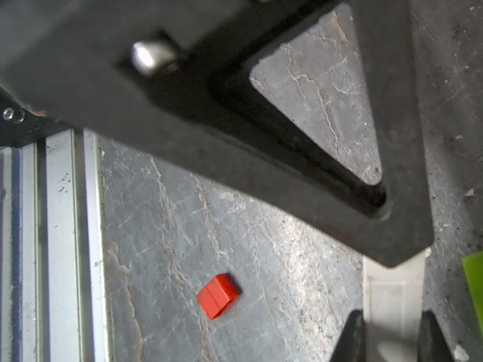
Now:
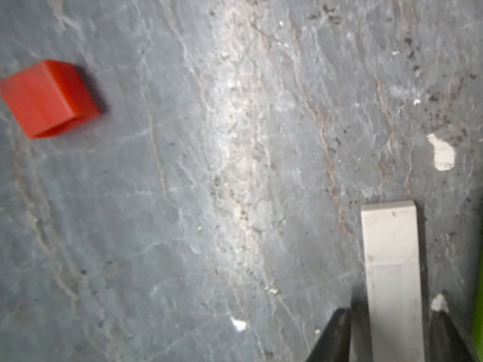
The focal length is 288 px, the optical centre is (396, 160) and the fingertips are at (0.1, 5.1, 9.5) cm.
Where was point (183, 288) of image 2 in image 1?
out of view
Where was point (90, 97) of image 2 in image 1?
[233, 287]
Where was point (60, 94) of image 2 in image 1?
[223, 290]
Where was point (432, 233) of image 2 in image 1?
[435, 301]
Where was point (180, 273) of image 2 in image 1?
out of view
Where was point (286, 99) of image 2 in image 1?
[327, 250]
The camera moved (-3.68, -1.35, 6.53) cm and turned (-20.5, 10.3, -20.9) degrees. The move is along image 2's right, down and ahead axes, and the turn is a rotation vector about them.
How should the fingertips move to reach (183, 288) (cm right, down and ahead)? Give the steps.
Same point in image 1: out of view, so can't triangulate
Depth ≈ 9.9 cm
Right of the camera ≈ -7.3 cm
Down from the camera ≈ 4.1 cm
Offset = (right, down, depth) - fingertips = (-7.3, 4.1, 9.9) - (0.1, 5.1, 9.5) = (-7.4, -1.0, 0.4) cm
Would the fingertips close on that exact spot? no
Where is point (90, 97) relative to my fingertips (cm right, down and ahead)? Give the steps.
Same point in image 1: (233, 287)
Lens distortion: small
Corrected for the turn = (233, 287) rotated by (20.5, -10.3, 20.9) degrees = (149, 108)
Parallax in x = 149 - 90 = 59 px
Pixels from centre = 149 - 396 = -247 px
Depth = (focal length × move right - pixels from centre × move ahead) / parallax = (288 × (-3.68) - (-247) × 6.53) / 59 = (-1059.84 - (-1612.91)) / 59 = 553.07 / 59 = 9.4 cm
Right of the camera = (x - centre x) × depth / focal length = (90 - 396) × 9.4 / 288 = -10.0 cm
Down from the camera = (y - centre y) × depth / focal length = (97 - 160) × 9.4 / 288 = -2.1 cm
Offset = (right, down, depth) - fingertips = (-10.0, -2.1, 9.4) - (0.1, 5.1, 9.5) = (-10.1, -7.2, -0.1) cm
Would the fingertips close on that exact spot? no
